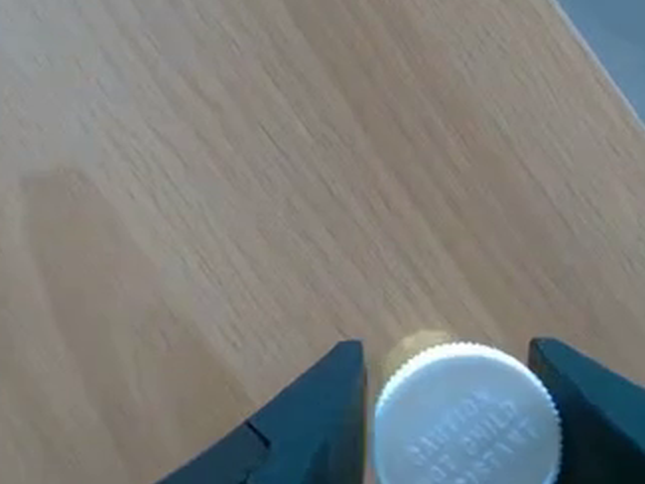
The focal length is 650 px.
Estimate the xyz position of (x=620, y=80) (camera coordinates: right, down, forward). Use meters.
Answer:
(0.570, -0.310, 1.177)

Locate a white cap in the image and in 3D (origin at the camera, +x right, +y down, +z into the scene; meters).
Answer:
[467,443], at (0.019, 0.027, 0.083)

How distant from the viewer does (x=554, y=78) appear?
0.152m

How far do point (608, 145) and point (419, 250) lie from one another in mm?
54

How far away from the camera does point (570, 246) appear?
0.488 feet

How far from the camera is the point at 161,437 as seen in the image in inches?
5.65

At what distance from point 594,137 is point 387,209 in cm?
5.4

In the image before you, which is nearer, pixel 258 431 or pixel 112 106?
pixel 258 431

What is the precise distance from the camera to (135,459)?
0.469 feet

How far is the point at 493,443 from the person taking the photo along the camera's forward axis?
8.3cm

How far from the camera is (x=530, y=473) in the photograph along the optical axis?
0.273 feet

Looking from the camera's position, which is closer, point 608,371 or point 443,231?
point 608,371

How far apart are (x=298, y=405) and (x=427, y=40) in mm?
103

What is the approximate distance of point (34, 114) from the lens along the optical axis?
0.147 metres

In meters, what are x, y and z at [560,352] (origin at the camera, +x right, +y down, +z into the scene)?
(0.037, 0.017, 0.096)

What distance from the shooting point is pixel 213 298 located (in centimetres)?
14.6

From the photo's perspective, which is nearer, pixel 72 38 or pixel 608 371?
pixel 608 371

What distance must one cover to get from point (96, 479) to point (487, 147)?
11.4 centimetres
